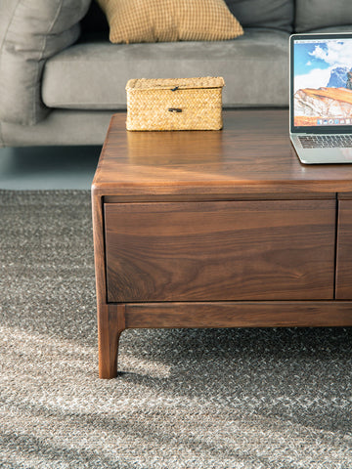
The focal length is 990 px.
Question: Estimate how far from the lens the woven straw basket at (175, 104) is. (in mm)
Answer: around 2144 millimeters

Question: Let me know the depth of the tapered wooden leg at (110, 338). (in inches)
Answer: around 76 inches

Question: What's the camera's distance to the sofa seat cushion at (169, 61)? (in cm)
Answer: around 288 centimeters

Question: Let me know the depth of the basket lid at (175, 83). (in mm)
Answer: around 2157 millimeters

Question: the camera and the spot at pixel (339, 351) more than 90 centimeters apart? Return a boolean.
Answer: true

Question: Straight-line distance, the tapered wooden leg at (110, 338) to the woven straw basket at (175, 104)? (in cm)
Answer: around 55 centimeters

